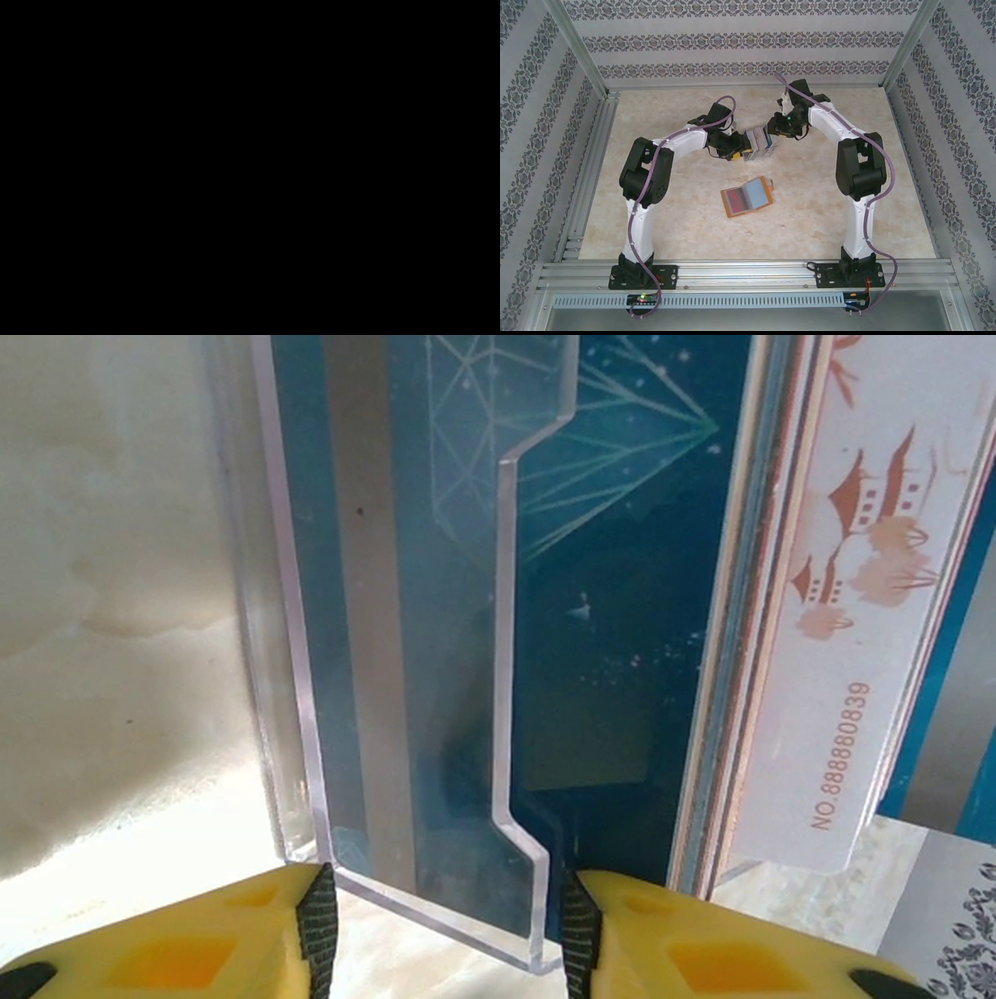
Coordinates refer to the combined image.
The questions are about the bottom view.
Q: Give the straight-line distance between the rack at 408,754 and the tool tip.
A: Approximately 2.3 cm.
